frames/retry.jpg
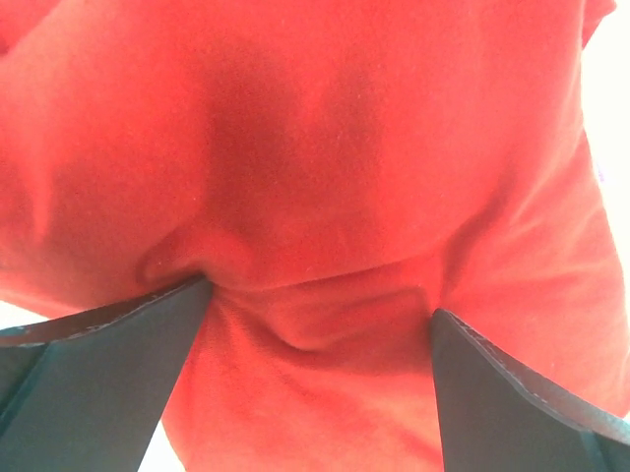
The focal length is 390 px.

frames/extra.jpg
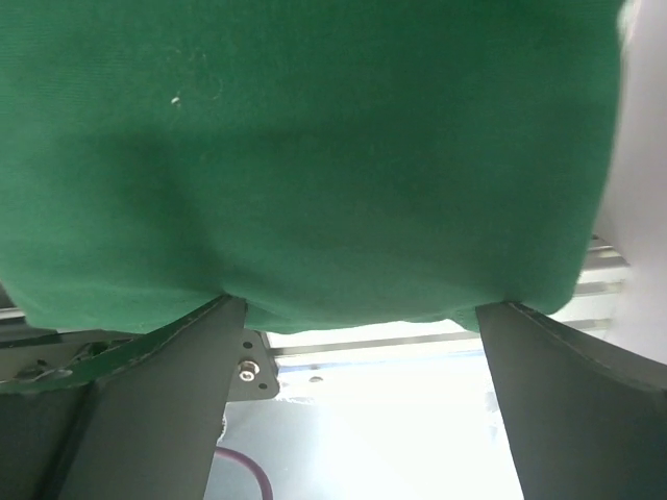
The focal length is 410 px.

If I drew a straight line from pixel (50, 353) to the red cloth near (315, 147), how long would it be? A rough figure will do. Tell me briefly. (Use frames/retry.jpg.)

Estimated: 81 mm.

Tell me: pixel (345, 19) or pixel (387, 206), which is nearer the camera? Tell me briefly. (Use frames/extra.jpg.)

It's pixel (345, 19).

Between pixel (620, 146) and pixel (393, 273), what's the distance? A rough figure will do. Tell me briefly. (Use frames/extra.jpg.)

I get 131 mm.

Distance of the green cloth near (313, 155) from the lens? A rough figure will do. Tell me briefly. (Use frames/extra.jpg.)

About 112 mm from the camera.

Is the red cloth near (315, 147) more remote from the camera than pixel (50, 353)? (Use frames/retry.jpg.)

Yes.

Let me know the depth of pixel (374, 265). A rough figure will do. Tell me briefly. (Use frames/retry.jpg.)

About 127 mm from the camera.

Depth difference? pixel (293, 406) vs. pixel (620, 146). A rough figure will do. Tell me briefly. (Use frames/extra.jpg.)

Depth difference is 106 mm.

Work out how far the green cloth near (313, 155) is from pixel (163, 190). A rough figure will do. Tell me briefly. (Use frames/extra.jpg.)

My estimate is 47 mm.

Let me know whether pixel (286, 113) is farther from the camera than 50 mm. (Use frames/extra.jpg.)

Yes.

